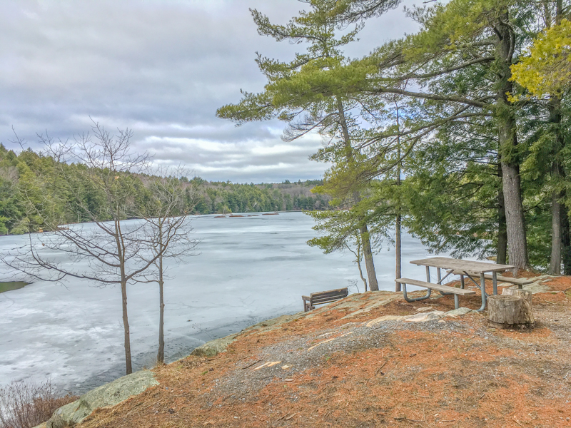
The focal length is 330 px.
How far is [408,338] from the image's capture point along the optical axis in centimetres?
381

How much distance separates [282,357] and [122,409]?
5.75ft

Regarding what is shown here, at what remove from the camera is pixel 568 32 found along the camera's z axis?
13.2 feet

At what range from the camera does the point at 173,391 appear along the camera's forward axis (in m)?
3.58

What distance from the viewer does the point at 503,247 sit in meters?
9.29

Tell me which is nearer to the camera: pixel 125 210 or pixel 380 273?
pixel 125 210

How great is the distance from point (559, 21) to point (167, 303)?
1347 cm

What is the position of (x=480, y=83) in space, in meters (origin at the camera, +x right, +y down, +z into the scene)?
(5.06, -3.38, 8.64)

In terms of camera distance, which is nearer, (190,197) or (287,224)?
(190,197)

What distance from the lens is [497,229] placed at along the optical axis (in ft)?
30.6

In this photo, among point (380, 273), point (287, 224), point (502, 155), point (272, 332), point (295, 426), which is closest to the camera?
point (295, 426)

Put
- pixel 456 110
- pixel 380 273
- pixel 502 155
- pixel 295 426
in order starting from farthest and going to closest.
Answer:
1. pixel 380 273
2. pixel 456 110
3. pixel 502 155
4. pixel 295 426

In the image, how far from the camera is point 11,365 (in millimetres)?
7645

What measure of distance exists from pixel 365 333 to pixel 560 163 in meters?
6.15

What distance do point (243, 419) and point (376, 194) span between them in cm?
767

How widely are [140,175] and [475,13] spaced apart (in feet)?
23.6

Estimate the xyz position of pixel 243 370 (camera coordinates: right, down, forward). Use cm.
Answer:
(-48, 181, 384)

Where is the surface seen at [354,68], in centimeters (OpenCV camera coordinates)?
(130, -275, 627)

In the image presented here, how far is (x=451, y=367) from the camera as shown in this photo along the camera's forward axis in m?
3.01

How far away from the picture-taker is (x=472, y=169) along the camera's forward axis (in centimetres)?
836

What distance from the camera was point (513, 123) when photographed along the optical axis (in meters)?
7.32

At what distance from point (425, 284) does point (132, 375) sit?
4.47 metres

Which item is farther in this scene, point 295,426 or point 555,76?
point 555,76
